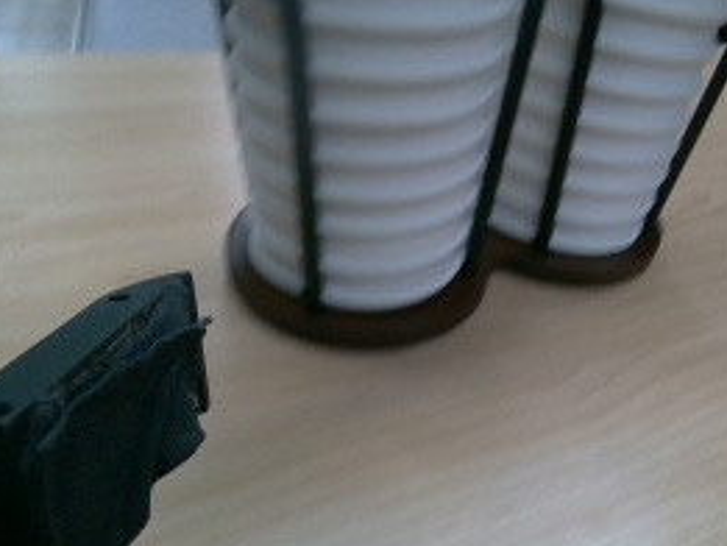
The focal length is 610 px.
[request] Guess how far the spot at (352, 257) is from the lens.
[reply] 20.4 cm.
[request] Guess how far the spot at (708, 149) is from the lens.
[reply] 38.3 cm.
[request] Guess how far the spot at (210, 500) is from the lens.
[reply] 17.3 cm.
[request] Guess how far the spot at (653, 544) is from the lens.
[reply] 16.3 cm.
